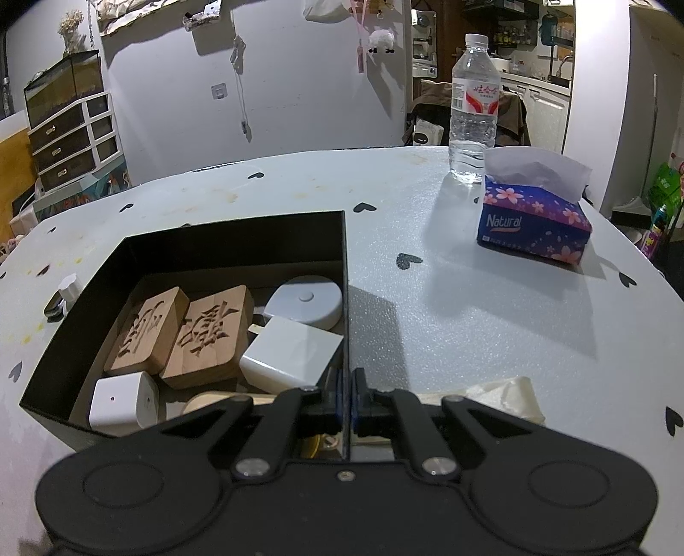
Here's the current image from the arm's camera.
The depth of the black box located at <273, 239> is 23.4 centimetres.
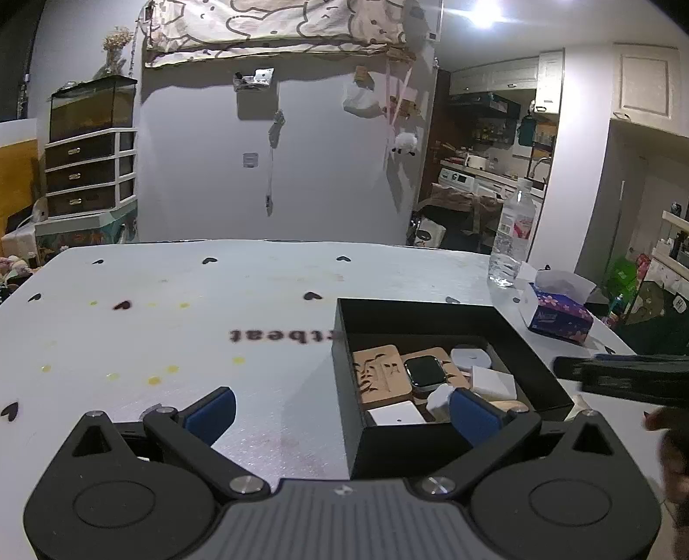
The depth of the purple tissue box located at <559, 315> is 43.4 centimetres.
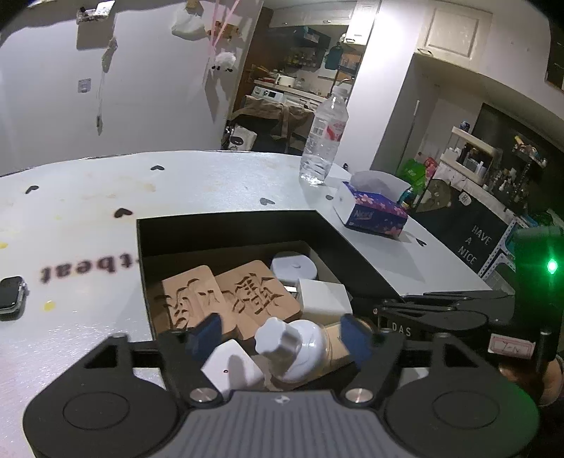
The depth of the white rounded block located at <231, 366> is 16.6 centimetres.
